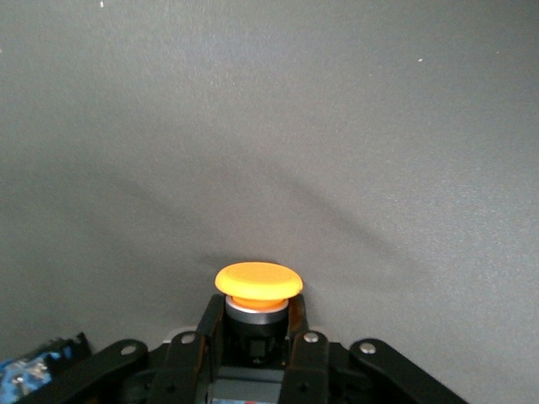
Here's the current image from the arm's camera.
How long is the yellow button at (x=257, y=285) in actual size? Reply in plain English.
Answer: Roughly 39 millimetres.
